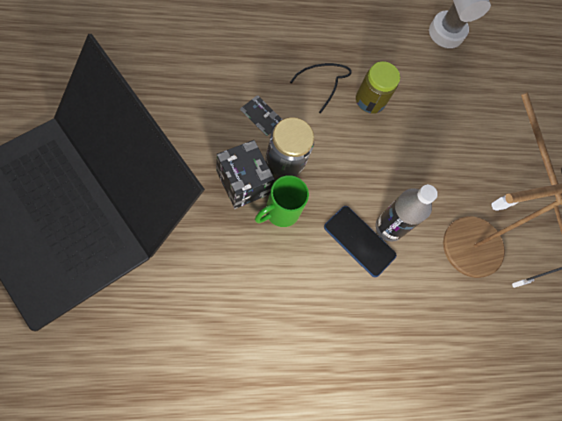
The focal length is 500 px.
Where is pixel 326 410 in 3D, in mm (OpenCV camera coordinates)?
(81, 360, 906)

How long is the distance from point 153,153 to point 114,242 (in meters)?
0.20

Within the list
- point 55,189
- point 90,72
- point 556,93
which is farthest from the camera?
point 556,93

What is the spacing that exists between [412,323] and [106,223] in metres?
0.62

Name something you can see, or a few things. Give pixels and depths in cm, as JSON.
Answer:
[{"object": "bottle", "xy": [406, 212], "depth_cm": 89.6}, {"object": "box", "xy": [244, 174], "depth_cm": 94.5}, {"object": "jar", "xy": [378, 87], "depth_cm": 102.8}]

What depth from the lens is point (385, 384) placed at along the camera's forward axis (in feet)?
3.06

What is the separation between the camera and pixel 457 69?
119.3 centimetres

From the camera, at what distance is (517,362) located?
98.1cm

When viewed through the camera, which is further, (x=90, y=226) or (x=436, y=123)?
(x=436, y=123)

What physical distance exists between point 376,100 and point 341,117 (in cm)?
8.7

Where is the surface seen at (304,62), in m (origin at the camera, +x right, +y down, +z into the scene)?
(0.053, -0.336, 1.142)

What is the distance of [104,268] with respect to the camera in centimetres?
92.3

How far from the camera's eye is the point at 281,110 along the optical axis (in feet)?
3.59

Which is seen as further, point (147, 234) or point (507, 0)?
point (507, 0)

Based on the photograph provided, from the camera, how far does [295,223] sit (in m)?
1.01

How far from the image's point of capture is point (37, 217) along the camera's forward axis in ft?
3.07

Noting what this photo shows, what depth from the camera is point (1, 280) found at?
2.928ft

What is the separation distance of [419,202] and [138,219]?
507mm
